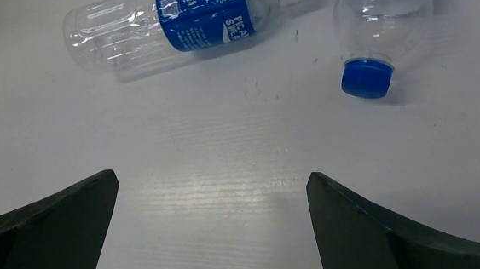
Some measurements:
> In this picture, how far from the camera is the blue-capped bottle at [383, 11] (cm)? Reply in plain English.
The blue-capped bottle at [383, 11] appears at a camera distance of 21.4 cm.
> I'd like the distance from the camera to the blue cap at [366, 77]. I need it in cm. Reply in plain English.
From the viewpoint of this photo, the blue cap at [366, 77] is 21.6 cm away.
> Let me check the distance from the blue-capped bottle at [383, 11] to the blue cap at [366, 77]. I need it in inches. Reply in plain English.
The blue-capped bottle at [383, 11] and the blue cap at [366, 77] sit about 1.7 in from each other.
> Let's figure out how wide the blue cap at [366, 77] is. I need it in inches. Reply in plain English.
The width of the blue cap at [366, 77] is 1.2 in.
